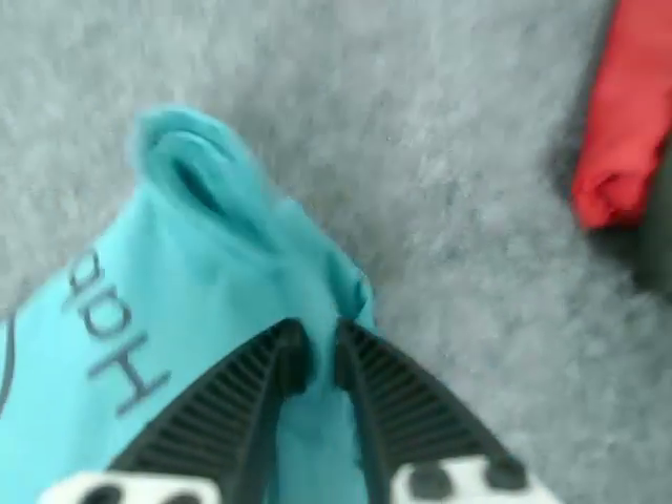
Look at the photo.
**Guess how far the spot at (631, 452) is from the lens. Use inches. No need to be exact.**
7 in.

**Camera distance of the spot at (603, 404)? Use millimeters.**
177 mm.

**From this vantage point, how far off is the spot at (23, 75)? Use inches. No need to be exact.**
8 in.

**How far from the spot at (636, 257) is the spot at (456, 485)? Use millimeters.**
160 mm.

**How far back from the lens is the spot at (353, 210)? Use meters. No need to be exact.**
0.19 m.

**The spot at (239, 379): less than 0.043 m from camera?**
No.

